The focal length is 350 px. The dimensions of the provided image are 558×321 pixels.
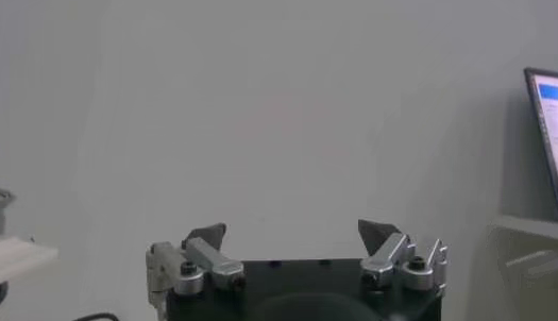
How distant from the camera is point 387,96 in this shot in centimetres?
59.6

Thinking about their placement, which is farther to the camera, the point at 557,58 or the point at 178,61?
the point at 557,58

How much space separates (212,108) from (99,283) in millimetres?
309

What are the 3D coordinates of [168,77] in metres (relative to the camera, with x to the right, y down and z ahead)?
(-0.169, -0.127, 0.534)

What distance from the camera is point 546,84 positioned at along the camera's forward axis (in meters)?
0.59

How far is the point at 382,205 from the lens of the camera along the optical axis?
0.59m

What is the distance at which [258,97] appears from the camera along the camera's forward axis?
556mm

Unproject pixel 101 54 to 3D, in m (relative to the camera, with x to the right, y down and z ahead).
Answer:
(-0.264, -0.157, 0.520)

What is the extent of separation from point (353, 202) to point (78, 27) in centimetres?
50.4

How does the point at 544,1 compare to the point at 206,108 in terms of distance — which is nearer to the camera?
the point at 206,108

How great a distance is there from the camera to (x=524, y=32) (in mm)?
639

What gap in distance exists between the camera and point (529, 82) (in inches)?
23.22

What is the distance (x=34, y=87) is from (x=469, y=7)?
732 millimetres

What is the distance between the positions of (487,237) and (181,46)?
61.4 cm

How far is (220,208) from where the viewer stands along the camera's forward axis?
54.7 centimetres

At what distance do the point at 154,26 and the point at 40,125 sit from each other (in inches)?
8.70

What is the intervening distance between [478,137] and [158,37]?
1.868ft

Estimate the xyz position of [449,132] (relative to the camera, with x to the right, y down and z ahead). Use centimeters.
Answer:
(30.1, -5.0, 61.2)

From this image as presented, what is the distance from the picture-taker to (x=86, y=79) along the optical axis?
516 millimetres

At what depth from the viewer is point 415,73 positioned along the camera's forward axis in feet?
1.98
